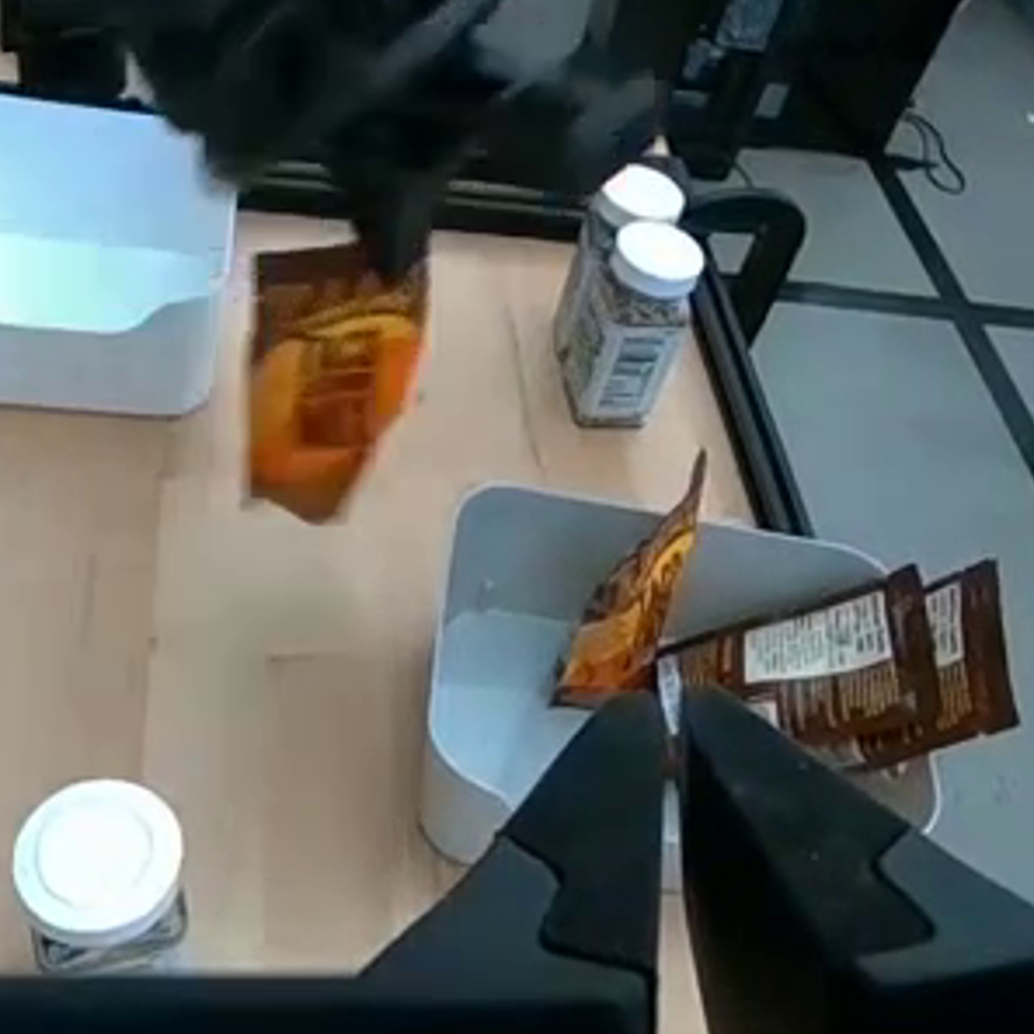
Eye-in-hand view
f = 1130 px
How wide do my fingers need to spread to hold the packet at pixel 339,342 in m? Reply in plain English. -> The real width of the packet at pixel 339,342 is roughly 0.06 metres.
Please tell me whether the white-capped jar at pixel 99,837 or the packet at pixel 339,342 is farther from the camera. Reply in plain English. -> Of the white-capped jar at pixel 99,837 and the packet at pixel 339,342, the one with the larger depth is the packet.
